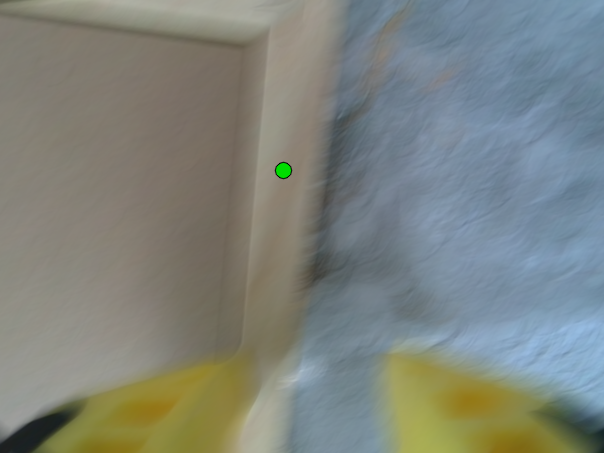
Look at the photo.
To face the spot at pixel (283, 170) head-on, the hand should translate 6 mm to the left and 47 mm up.
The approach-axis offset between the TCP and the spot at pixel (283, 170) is 16 mm.
